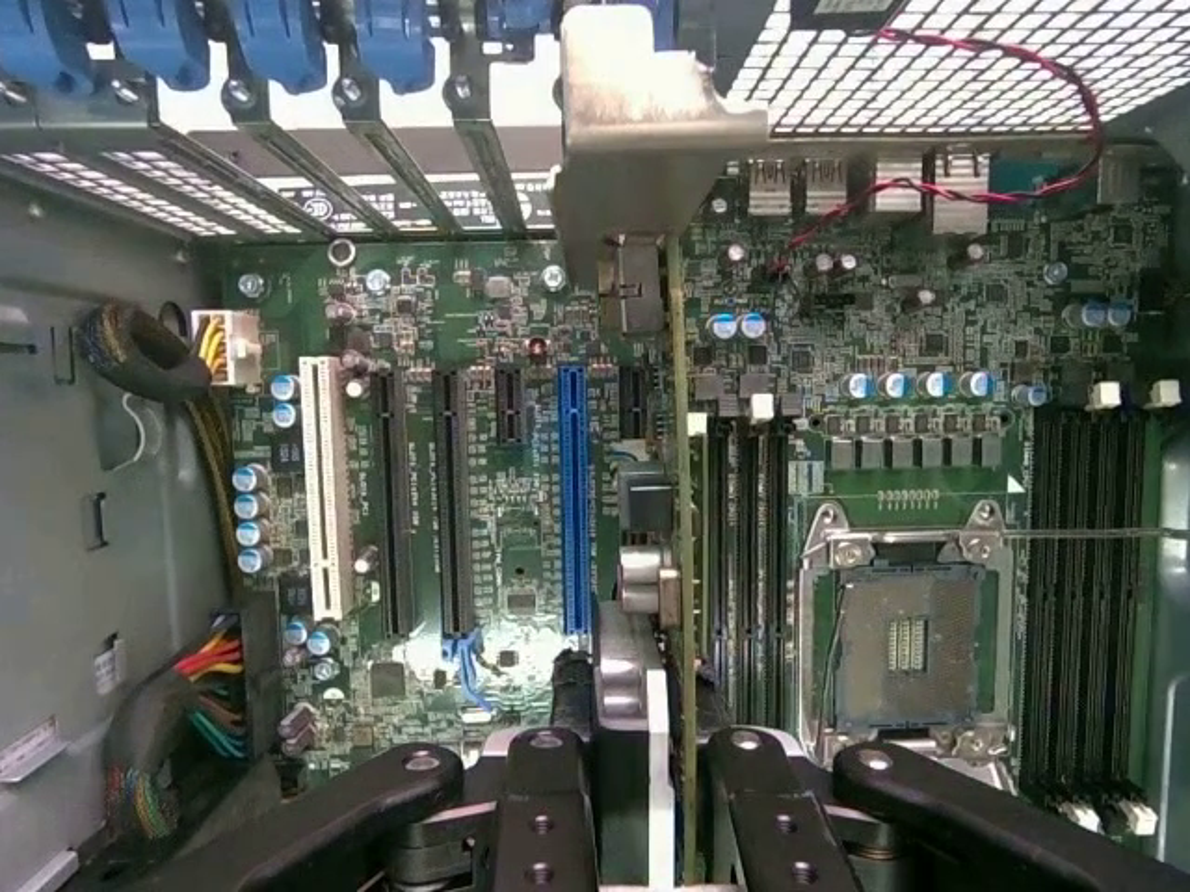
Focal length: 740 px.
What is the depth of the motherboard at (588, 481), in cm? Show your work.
Actual size: about 30.5 cm
Opposite edges: (243, 476), (1139, 489)
Size in the image = sqrt((1139 - 243)^2 + (489 - 476)^2) = 896 px
Depth = focal length * actual size / size in the image = 740 * 30.5 / 896 = 25.2 cm
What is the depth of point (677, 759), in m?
0.113
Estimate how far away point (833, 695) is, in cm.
25.7
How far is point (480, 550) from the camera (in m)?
0.251
